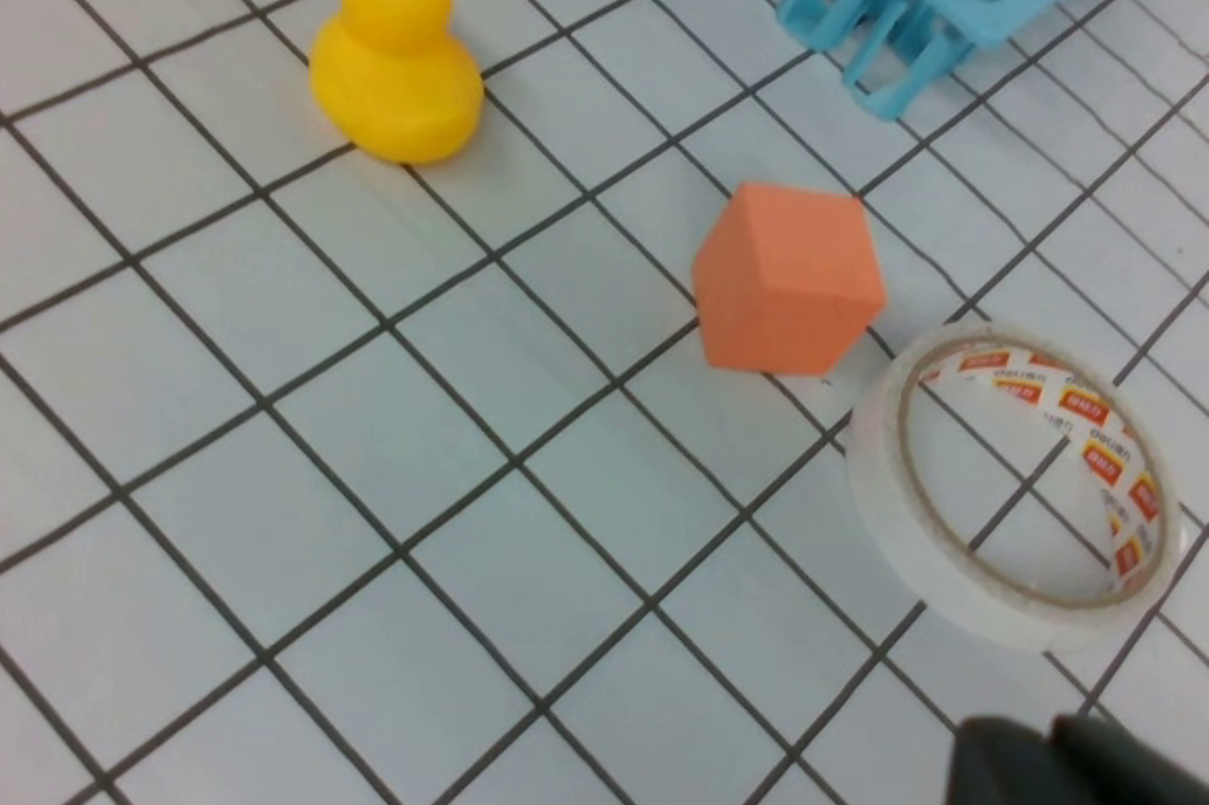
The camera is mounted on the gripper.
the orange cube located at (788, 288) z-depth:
0.32m
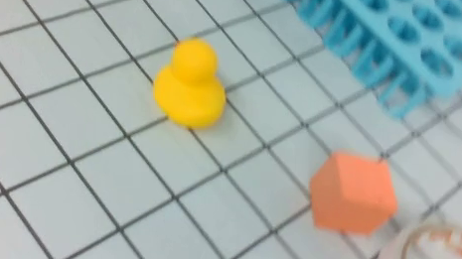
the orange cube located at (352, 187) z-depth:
0.35m
